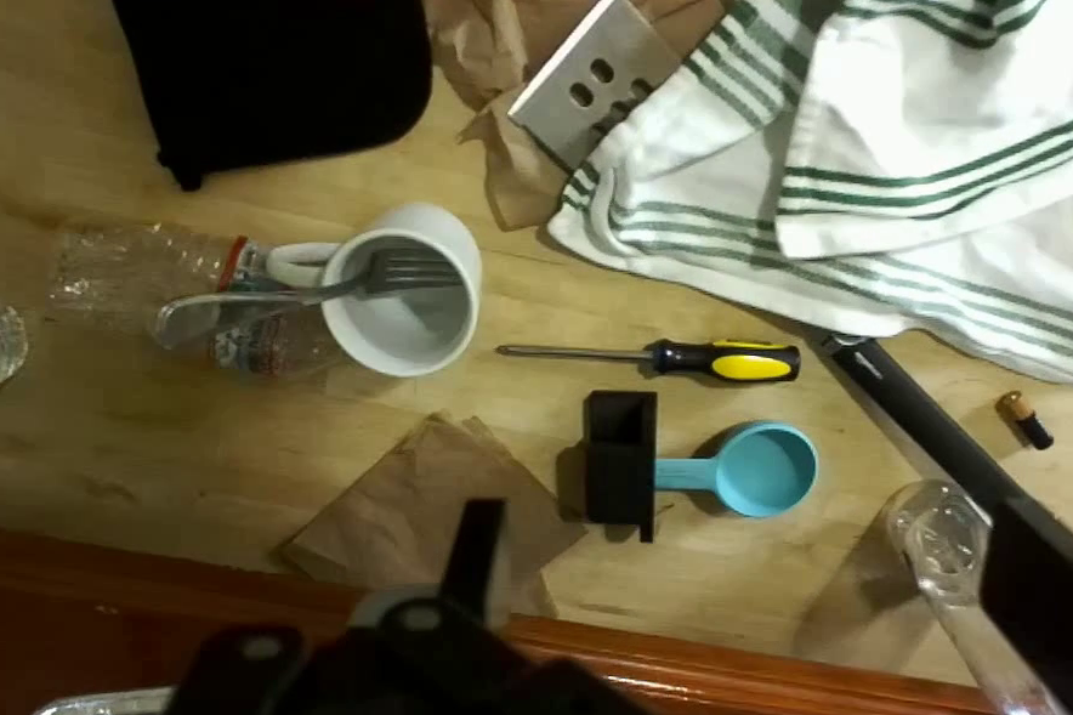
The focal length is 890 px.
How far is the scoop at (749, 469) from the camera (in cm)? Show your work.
Real size ≈ 11.1 cm
Endpoints: (656, 469), (817, 469)
Apparent size = 817 − 656 = 161 px
Depth = focal length × real size / apparent size = 890 × 11.1 / 161 = 61.4 cm
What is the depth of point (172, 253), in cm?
51.2
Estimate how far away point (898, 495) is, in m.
0.648
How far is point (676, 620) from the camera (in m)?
0.693
